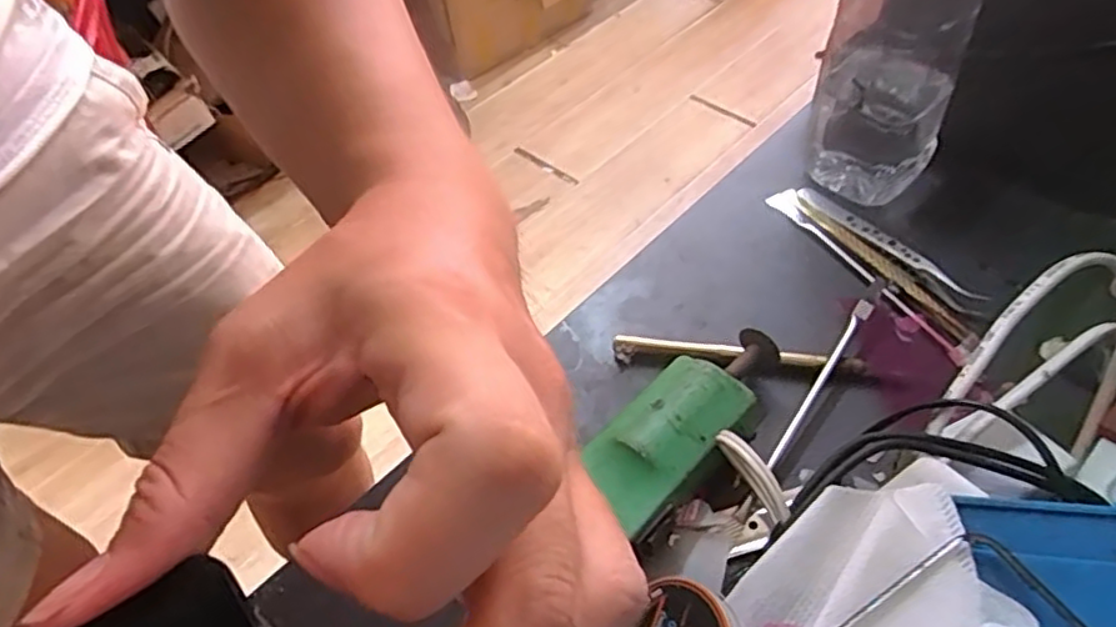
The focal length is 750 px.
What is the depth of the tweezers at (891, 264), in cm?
38.0
